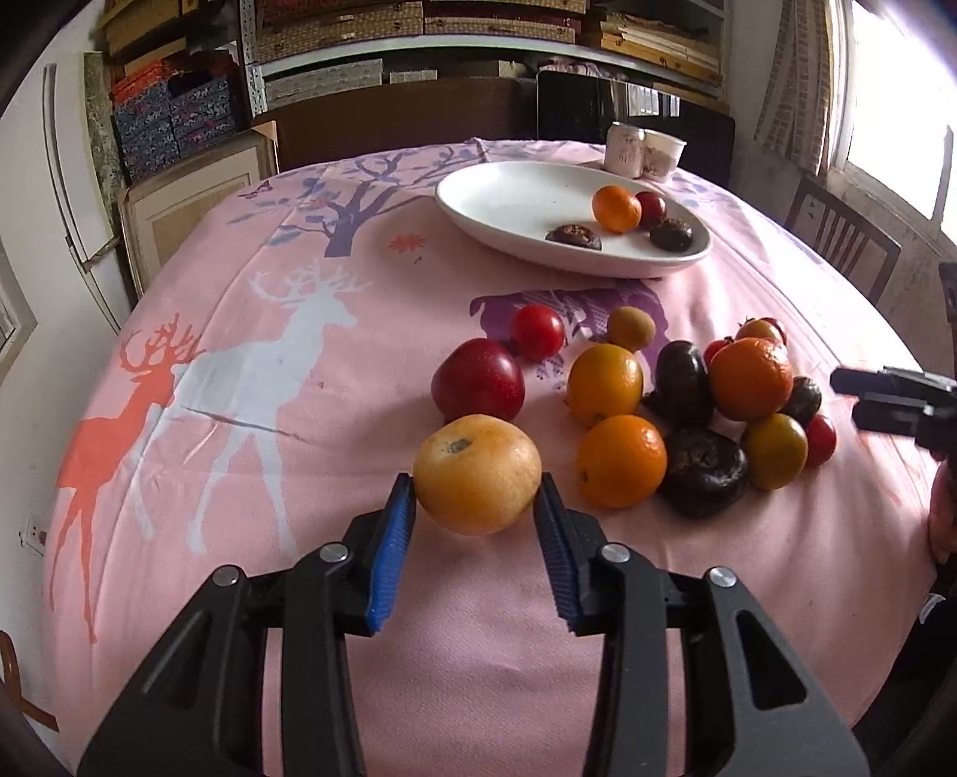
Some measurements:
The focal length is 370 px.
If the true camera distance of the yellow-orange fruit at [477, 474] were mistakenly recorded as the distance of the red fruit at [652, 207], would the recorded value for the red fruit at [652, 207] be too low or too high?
too low
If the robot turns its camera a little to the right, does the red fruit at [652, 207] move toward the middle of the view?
yes
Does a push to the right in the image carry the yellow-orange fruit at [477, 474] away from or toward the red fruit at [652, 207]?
toward
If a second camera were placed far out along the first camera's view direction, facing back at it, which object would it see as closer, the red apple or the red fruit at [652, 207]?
the red fruit
